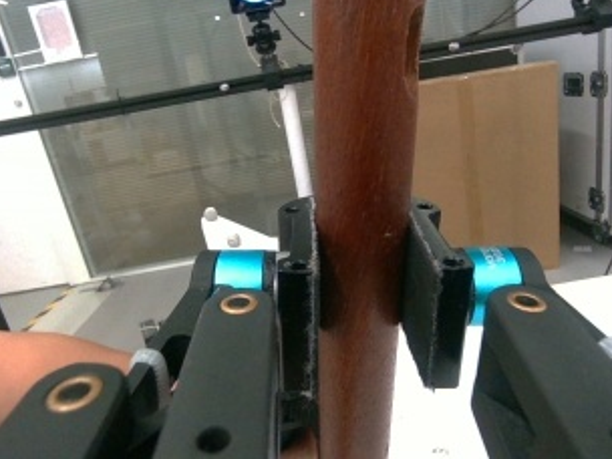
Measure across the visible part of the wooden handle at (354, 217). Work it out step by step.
Actual size ≈ 1.9 cm
Edge pixels: (317, 217), (407, 217)
Size in the image = 407 - 317 = 90 px
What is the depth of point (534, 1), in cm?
212.6
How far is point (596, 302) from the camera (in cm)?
55.3
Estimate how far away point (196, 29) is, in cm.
239.4
